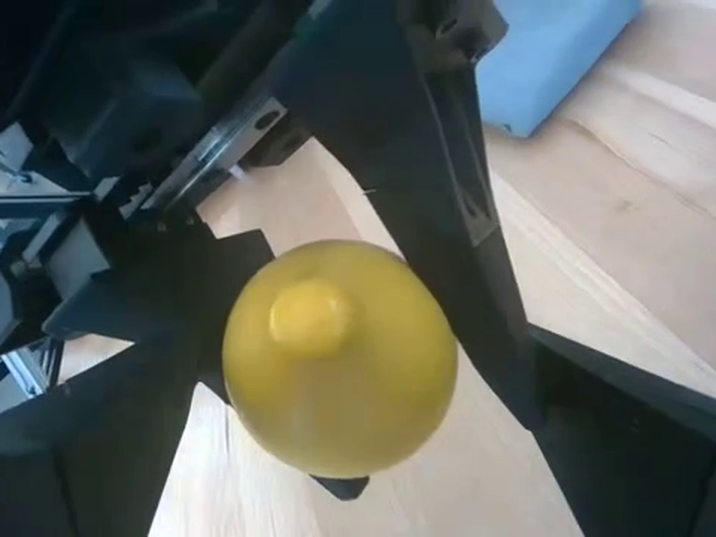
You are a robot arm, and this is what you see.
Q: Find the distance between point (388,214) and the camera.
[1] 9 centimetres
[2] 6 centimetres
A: [1] 9 centimetres
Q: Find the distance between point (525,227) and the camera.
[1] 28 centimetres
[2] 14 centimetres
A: [1] 28 centimetres
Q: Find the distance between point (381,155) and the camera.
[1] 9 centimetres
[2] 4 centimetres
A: [1] 9 centimetres
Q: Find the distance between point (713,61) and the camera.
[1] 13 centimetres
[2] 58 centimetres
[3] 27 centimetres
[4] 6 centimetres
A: [3] 27 centimetres
